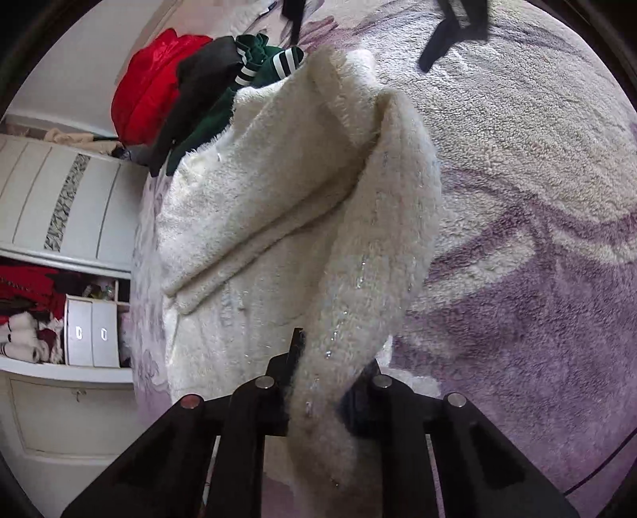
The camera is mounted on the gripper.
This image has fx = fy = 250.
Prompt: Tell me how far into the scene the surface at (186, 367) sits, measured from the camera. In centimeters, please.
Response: 33.5 cm

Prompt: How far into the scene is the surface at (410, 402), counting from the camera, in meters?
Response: 0.068 m

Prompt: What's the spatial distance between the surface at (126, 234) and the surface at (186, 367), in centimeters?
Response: 180.7 cm

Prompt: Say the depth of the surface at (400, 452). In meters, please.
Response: 0.049 m

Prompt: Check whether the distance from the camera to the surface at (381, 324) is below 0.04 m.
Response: no

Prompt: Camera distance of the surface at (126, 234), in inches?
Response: 58.5 in

